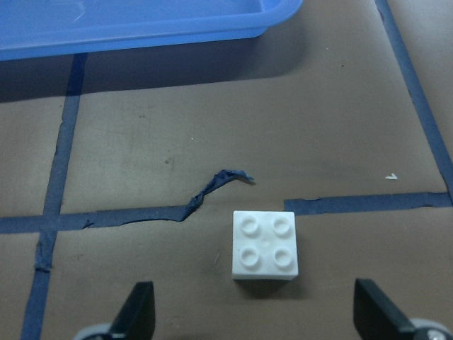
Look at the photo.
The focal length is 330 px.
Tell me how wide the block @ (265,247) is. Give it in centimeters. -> roughly 3.1 centimeters
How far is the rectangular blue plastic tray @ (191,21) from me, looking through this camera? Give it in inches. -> roughly 8.3 inches
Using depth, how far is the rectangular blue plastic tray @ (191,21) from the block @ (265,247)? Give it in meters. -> roughly 0.149 meters
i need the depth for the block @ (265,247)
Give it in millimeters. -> roughly 162 millimeters
